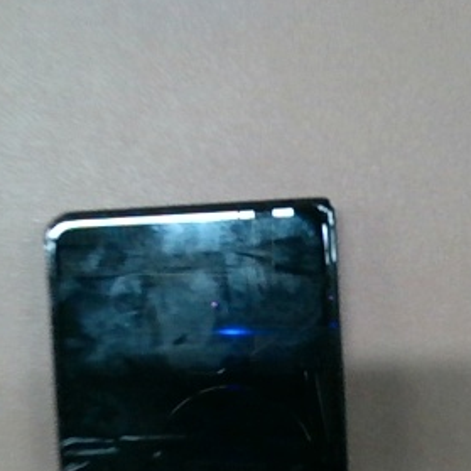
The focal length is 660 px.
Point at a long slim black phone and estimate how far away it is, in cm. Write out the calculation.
Location: (200, 380)
Edges: (62, 465), (345, 451)
Size in pixels = sqrt((345 - 62)^2 + (465 - 451)^2) = 283 px
Real size: about 7.0 cm
Depth = focal length * real size / size in pixels = 660 * 7.0 / 283 = 16.3 cm
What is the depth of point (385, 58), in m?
0.169
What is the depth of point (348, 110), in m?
0.170
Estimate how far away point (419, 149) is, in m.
0.170
